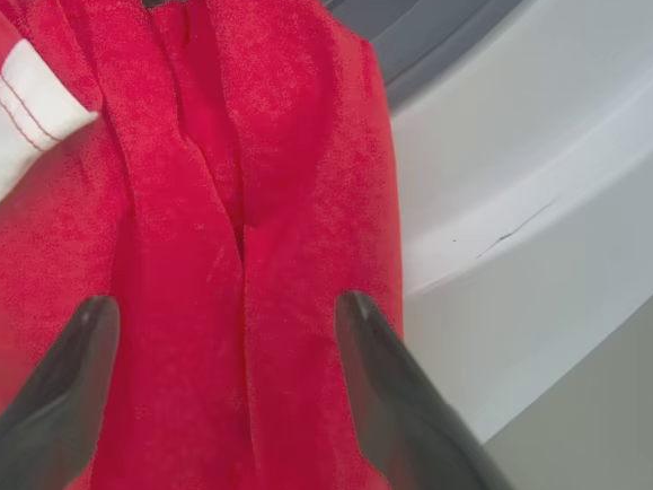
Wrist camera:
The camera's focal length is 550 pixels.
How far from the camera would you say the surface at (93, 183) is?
15.5 centimetres
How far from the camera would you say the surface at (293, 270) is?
17.9 centimetres
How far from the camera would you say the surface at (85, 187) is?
15.5 centimetres
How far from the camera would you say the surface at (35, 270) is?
15.6 centimetres
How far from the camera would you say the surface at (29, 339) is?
16.2 centimetres
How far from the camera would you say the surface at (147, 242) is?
16.8 centimetres
